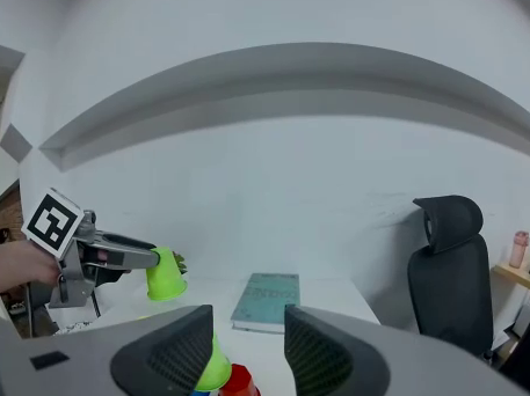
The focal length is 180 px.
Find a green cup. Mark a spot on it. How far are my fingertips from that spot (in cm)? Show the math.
Where the fingertips would meet: pixel (236, 304), depth ~ 10.7 cm
Green cup: pixel (165, 279), depth ~ 25.9 cm
Forward = object depth - fingertip depth = 25.9 - 10.7 = 15.2 cm
Right of the fingertips ~ -12.5 cm
Down from the fingertips ~ 4.0 cm
Total distance = sqrt(forward**2 + right**2 + down**2) = sqrt(15.2**2 + (-12.5)**2 + 4.0**2) = 20.1 cm
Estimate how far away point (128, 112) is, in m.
0.599
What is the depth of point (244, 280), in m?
0.646
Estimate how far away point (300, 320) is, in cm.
9.1
